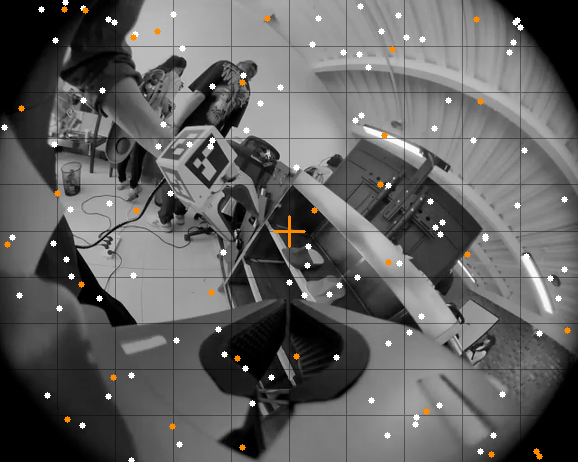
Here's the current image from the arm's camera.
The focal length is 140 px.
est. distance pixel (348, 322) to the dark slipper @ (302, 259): 19 inches
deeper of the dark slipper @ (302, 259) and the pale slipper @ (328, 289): the dark slipper
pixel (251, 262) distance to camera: 33 inches
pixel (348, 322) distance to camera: 3 inches
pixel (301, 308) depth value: 4 inches
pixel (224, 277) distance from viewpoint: 37 inches
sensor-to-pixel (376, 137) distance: 93 inches
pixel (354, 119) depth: 94 inches
